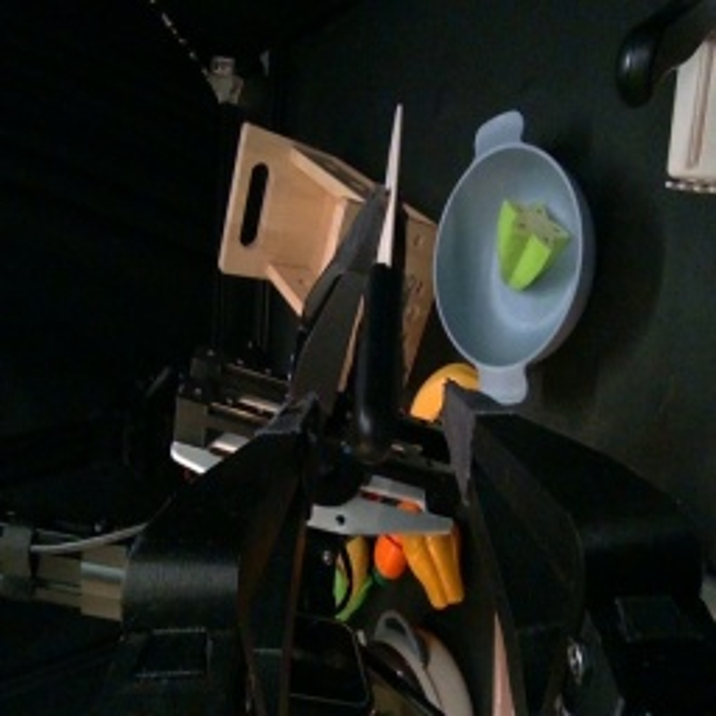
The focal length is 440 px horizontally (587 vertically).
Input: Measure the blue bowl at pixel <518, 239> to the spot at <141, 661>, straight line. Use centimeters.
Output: Roughly 32.5 cm.
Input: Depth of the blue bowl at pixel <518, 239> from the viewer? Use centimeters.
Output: Roughly 33.6 cm.
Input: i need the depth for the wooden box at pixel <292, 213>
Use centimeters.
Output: Roughly 57.3 cm.
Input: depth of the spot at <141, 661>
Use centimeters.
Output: Roughly 7.1 cm.
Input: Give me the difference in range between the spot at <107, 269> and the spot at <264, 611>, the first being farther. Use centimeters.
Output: Roughly 64.8 cm.
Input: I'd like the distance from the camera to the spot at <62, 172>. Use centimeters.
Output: Roughly 71.3 cm.
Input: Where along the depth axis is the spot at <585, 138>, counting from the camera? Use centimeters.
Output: Roughly 33.7 cm.
